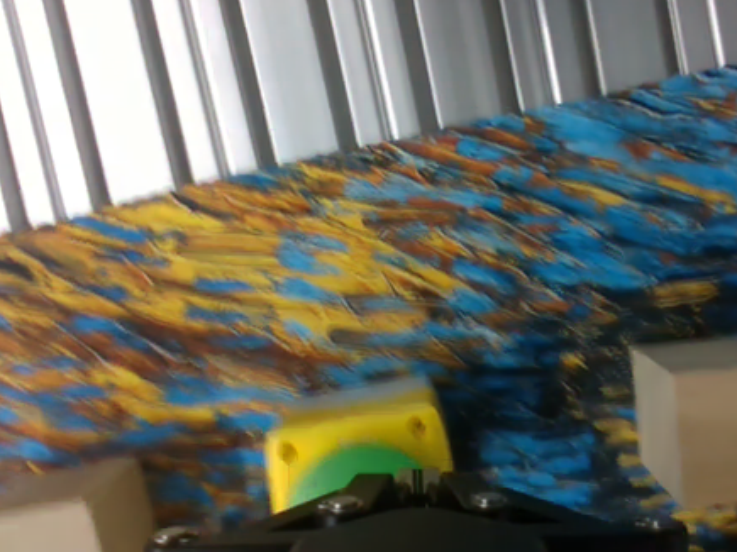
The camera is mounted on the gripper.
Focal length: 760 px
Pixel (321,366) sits 14.7 inches from the camera.
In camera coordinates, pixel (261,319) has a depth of 14.7 inches.
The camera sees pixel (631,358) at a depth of 14.4 inches.
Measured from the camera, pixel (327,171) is 14.4 inches away.
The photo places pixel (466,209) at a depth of 14.3 inches.
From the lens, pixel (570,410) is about 14.5 inches away.
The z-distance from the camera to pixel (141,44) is 14.5 inches.
